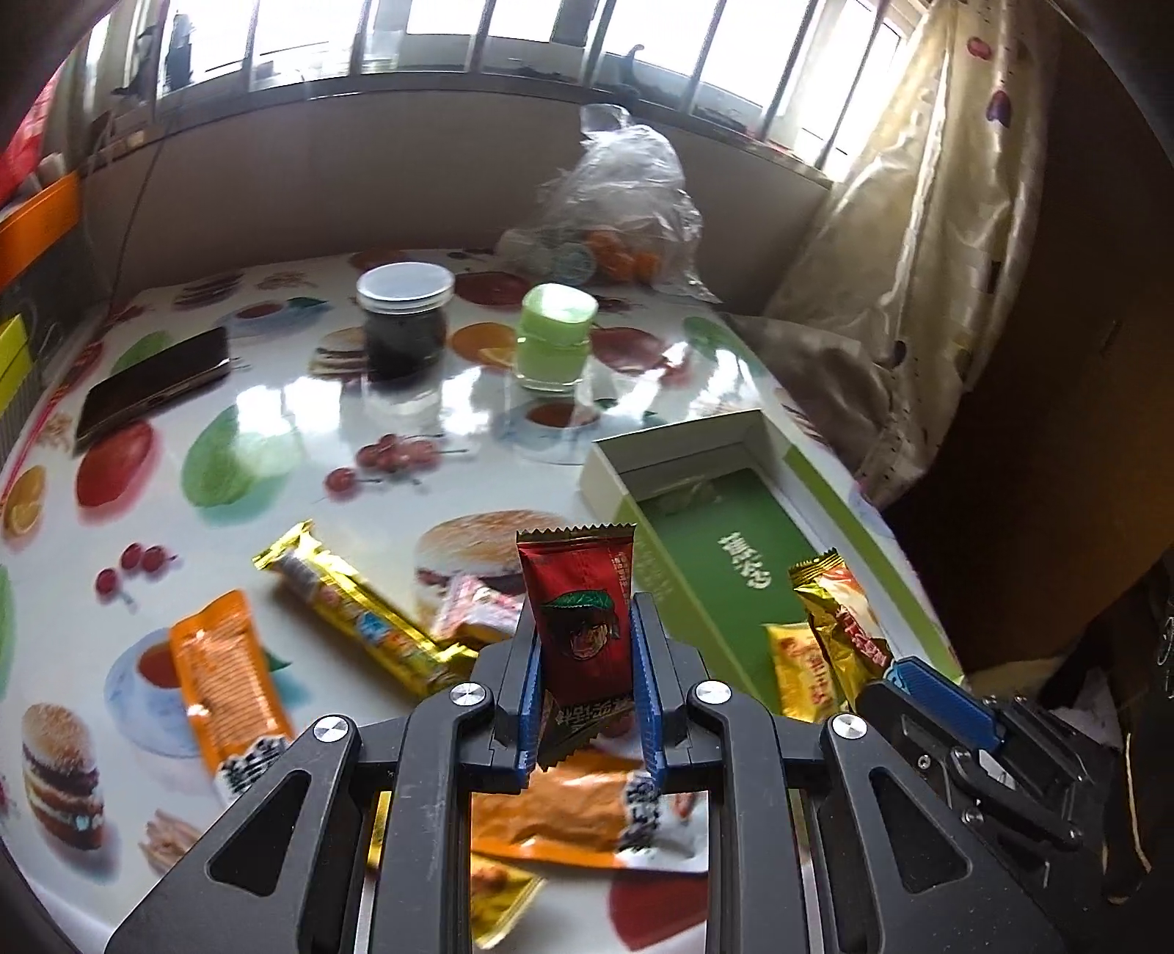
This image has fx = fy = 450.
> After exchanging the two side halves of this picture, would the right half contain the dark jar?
Yes.
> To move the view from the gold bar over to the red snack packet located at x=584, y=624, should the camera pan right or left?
Right.
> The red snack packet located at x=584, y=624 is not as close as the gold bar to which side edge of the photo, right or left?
Left.
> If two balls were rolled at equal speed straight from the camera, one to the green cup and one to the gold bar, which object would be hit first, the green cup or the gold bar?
The gold bar.
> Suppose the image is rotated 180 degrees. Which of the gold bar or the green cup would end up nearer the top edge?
The gold bar.
